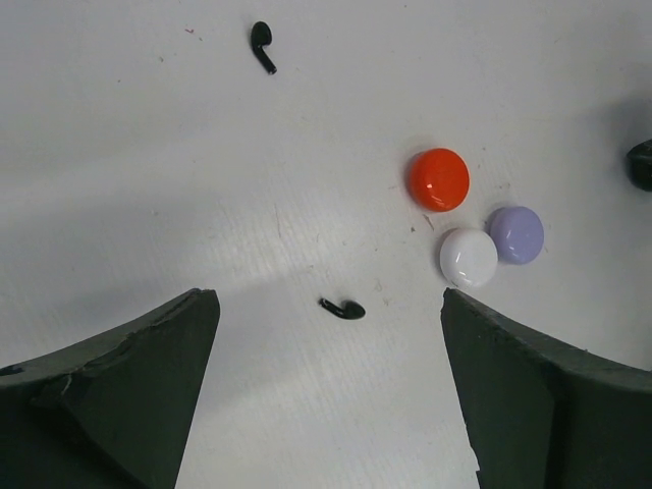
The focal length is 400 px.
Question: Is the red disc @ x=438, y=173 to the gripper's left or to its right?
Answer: The red disc @ x=438, y=173? right.

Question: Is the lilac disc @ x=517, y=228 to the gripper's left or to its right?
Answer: The lilac disc @ x=517, y=228? right.

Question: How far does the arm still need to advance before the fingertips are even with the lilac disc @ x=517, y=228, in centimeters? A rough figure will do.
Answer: 14 centimeters more.

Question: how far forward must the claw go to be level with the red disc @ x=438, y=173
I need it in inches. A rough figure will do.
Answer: It's 6 inches.

